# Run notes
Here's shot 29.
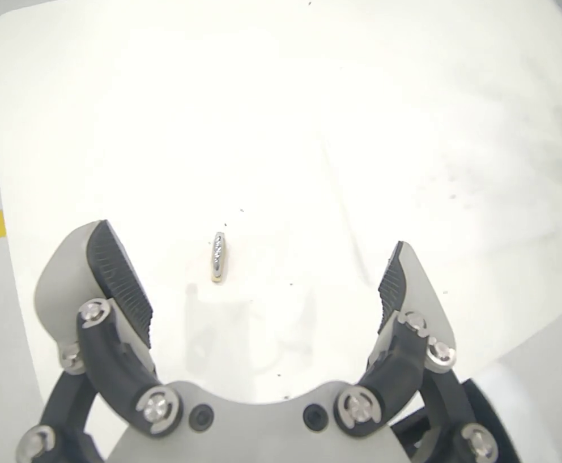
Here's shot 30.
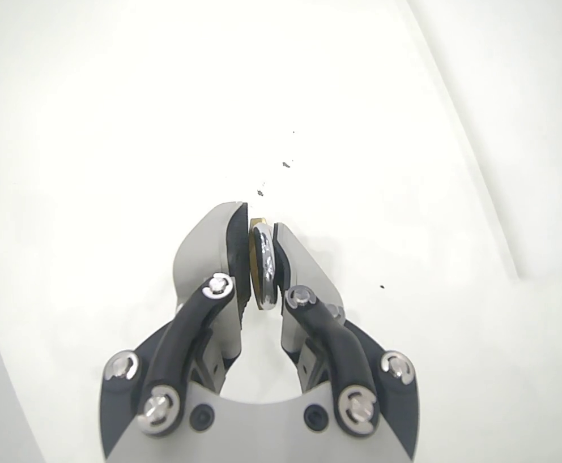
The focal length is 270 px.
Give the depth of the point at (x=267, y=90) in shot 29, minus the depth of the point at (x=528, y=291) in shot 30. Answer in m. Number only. 0.154
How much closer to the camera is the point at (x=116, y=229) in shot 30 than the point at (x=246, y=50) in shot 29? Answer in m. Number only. 0.158
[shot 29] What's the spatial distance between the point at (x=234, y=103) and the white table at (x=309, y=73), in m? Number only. 0.105
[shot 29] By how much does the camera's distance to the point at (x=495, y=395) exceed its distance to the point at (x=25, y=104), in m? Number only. 0.046
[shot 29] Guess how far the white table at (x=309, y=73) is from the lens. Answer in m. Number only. 0.334
